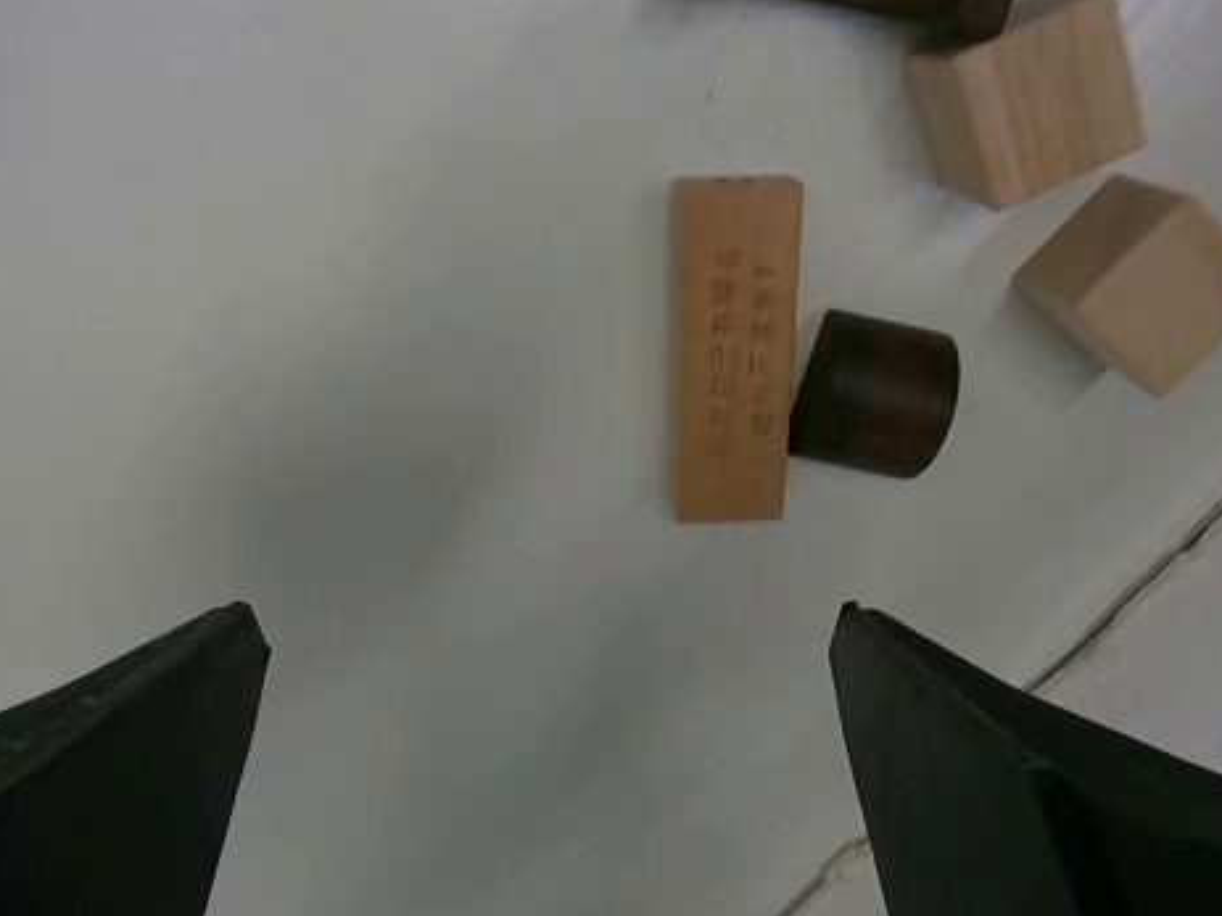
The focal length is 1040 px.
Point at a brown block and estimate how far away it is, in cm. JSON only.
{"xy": [1144, 275], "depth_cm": 19.7}
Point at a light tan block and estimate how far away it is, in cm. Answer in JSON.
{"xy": [740, 223], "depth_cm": 20.7}
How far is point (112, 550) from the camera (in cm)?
25.1
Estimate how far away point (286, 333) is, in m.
0.23
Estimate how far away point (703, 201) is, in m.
0.21
